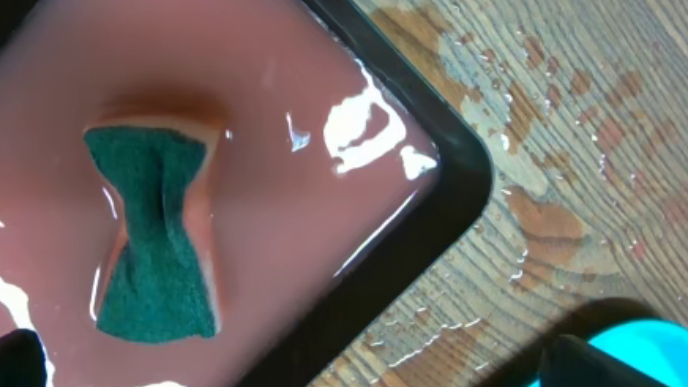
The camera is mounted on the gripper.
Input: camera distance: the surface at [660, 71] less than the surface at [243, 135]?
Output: No.
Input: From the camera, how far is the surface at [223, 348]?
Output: Approx. 24.1 cm.
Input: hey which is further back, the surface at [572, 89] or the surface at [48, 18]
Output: The surface at [572, 89].
